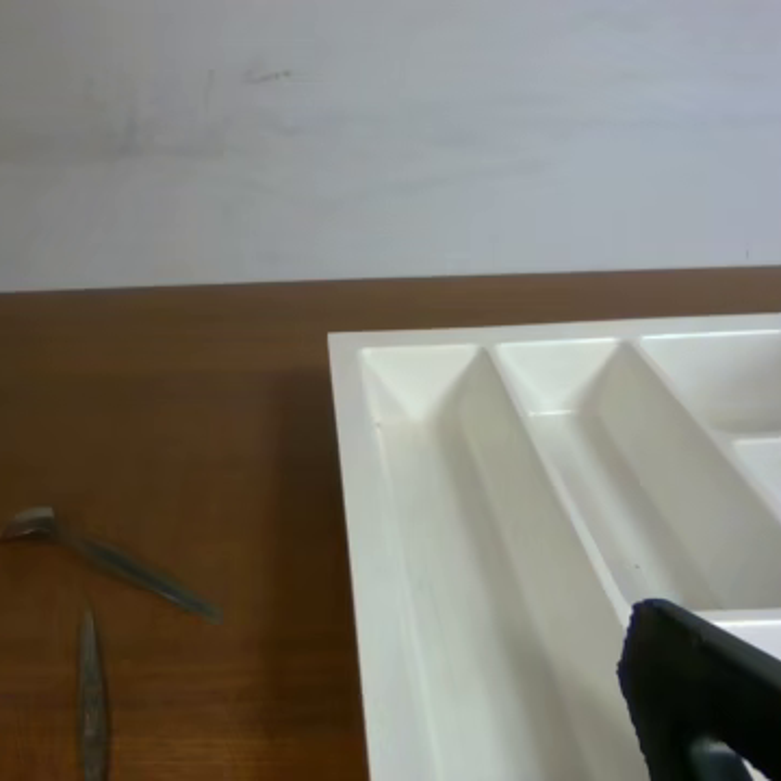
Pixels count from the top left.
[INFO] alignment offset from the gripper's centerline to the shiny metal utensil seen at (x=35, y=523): Left by 13.4 cm, then down by 14.8 cm
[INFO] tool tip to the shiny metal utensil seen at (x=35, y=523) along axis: 22.4 cm
